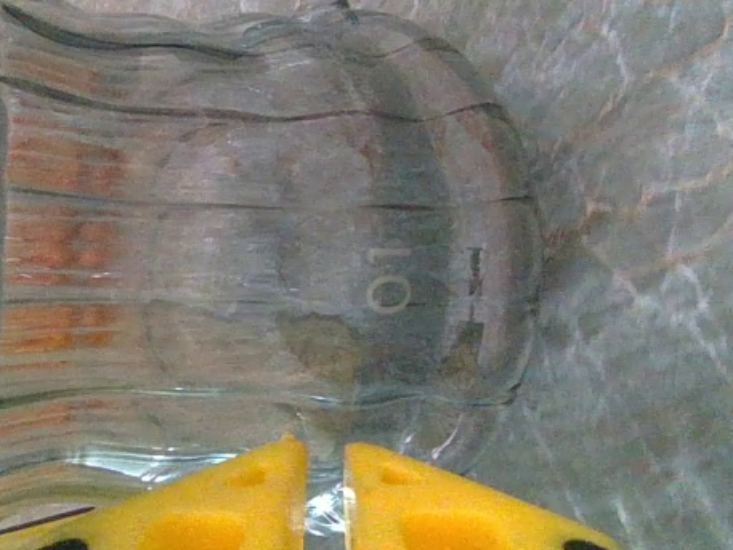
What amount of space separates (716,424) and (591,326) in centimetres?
2.4

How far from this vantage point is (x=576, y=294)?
0.380 ft

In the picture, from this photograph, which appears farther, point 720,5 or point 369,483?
point 720,5

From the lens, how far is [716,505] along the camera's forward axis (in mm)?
101

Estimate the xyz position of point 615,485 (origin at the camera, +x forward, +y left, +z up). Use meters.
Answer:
(0.111, -0.042, -0.035)

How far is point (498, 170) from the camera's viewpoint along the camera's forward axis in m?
0.12

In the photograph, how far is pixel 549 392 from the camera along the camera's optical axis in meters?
0.12

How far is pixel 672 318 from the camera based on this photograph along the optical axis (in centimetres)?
10.5

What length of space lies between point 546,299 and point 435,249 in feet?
0.08

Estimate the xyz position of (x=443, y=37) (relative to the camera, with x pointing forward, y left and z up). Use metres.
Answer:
(0.137, -0.017, 0.052)

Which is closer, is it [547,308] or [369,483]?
[369,483]

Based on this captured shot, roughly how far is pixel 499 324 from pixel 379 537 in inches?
2.31

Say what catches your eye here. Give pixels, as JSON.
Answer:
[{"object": "dripper", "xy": [268, 244]}]

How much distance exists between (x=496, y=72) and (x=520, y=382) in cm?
6.2

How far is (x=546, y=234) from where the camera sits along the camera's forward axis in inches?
4.72

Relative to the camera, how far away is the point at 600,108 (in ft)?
0.37

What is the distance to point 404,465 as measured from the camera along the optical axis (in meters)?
0.08
